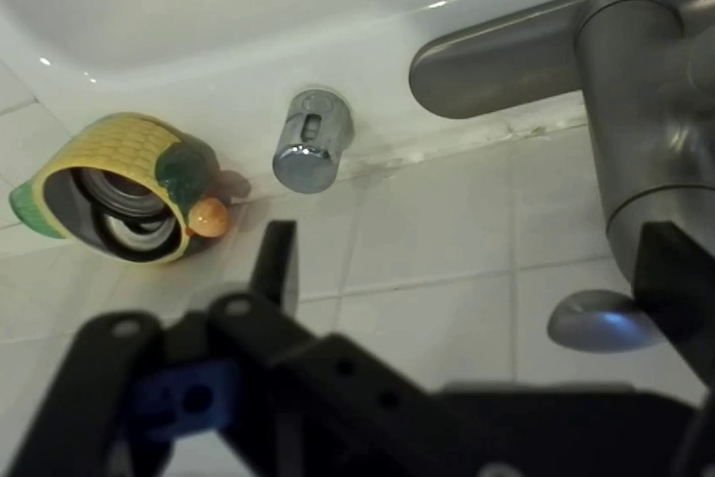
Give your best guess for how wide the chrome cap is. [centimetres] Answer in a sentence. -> To fit around the chrome cap, the fingers should spread 4.2 centimetres.
